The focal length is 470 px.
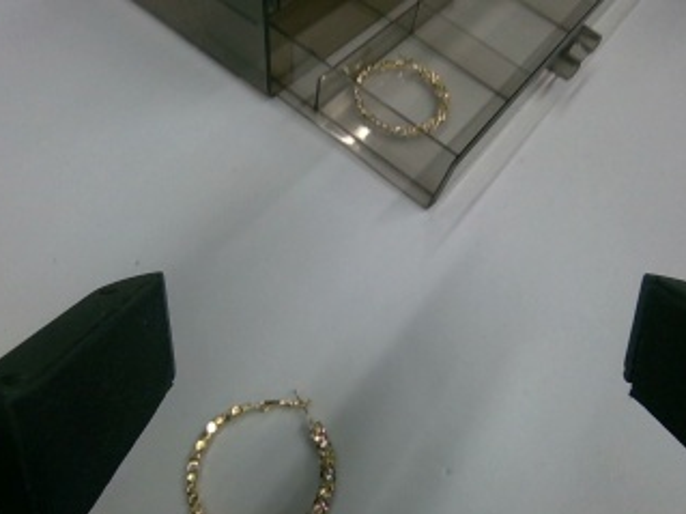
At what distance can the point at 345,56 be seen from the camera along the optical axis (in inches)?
8.93

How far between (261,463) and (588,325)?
0.130 m

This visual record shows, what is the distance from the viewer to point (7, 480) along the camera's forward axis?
0.182 feet

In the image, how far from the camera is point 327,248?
0.181 metres

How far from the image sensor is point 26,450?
0.055 m

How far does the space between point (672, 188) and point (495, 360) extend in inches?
5.06

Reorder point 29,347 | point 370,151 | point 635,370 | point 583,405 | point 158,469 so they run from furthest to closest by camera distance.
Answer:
point 370,151
point 583,405
point 158,469
point 635,370
point 29,347

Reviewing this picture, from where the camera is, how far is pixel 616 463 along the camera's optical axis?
0.156m

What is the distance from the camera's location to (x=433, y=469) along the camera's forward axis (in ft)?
0.492

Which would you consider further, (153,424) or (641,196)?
(641,196)

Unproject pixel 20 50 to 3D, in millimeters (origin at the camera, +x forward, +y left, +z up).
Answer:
(207, 141, 90)

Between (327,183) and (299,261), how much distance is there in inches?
1.46

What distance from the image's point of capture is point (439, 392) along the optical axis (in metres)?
0.161

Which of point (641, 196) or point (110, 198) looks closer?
point (110, 198)

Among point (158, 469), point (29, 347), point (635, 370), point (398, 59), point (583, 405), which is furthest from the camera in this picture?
point (398, 59)

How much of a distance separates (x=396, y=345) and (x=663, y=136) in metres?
0.178

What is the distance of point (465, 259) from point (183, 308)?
10.8 cm

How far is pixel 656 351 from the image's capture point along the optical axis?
3.15 inches

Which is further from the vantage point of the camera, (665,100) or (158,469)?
(665,100)

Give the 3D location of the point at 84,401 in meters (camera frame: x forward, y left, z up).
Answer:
(0.065, 0.036, -0.020)

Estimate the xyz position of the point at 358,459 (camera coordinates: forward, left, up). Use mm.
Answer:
(149, -5, -65)

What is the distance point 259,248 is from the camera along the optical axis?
0.583ft
